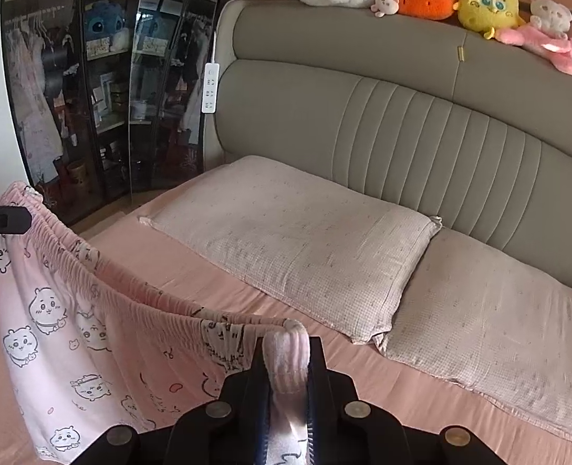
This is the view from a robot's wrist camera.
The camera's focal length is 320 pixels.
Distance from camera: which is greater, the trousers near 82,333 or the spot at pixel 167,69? The spot at pixel 167,69.
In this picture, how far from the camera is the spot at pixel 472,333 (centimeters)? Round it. 55 cm.
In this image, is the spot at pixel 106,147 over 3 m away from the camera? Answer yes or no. No.
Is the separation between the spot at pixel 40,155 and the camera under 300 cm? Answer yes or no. Yes.
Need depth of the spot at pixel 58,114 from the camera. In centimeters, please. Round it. 117 cm.
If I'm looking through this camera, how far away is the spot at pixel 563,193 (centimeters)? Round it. 58 cm.
